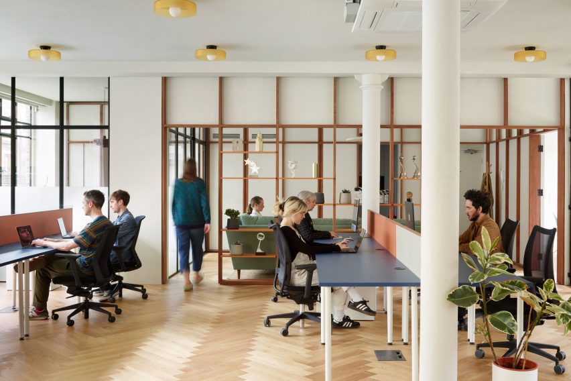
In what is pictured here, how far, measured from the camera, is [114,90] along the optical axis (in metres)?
7.04

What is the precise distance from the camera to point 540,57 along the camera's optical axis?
5.89m

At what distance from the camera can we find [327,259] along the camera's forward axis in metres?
4.34

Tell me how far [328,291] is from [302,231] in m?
1.63

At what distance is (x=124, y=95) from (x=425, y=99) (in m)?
5.11

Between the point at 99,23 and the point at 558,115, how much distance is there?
5.94 meters

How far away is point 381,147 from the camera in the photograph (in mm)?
10312

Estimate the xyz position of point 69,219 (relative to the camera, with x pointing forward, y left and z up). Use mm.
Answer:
(6988, 2897, -391)

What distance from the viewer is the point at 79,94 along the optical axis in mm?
7152

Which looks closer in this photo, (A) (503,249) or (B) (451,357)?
(B) (451,357)

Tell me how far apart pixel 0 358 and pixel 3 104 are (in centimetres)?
410

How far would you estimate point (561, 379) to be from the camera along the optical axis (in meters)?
3.81

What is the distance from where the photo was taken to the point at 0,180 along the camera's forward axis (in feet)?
23.4

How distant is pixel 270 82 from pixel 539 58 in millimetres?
3322

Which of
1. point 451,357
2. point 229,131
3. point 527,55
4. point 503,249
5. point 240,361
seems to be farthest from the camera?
point 229,131

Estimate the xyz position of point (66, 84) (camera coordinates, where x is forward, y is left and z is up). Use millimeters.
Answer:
(7141, 3006, 1455)

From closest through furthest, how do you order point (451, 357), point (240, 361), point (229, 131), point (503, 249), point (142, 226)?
point (451, 357)
point (240, 361)
point (503, 249)
point (142, 226)
point (229, 131)

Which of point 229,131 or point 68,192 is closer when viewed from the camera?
point 68,192

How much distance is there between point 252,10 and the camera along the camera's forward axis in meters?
4.64

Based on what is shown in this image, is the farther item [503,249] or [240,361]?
[503,249]

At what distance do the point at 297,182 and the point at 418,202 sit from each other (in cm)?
237

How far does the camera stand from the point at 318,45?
5.89 metres

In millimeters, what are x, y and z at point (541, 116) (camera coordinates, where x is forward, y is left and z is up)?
(7133, -3507, 1013)
